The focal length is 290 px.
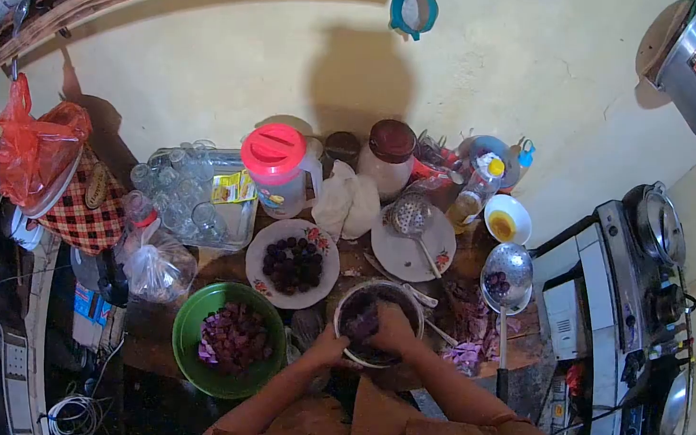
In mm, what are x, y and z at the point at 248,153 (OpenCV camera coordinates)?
(-195, -124, 542)

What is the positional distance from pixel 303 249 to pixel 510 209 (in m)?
0.57

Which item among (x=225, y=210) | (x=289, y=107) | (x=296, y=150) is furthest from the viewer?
(x=225, y=210)

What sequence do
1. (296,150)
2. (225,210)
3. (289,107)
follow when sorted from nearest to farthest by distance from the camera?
(296,150), (289,107), (225,210)

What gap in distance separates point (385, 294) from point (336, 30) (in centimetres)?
52.2

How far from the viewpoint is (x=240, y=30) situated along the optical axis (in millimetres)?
459

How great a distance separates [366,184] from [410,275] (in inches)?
9.42

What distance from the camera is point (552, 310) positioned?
56.40 inches

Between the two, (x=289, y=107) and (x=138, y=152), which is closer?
(x=289, y=107)

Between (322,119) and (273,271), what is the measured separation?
373 mm

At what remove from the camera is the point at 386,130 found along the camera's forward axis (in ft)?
2.07

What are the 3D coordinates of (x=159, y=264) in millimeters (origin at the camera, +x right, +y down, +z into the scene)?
(-421, 111, 557)

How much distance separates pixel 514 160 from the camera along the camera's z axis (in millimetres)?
728

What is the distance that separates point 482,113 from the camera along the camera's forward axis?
0.64 m

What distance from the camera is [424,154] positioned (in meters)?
0.71

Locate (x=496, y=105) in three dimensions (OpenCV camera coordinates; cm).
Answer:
(36.0, -26.7, 60.9)

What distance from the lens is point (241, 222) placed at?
2.377 ft

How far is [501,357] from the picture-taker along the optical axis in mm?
531

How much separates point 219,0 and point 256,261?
0.57m

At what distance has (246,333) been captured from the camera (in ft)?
1.91

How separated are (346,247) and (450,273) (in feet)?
0.89

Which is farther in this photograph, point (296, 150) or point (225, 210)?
point (225, 210)
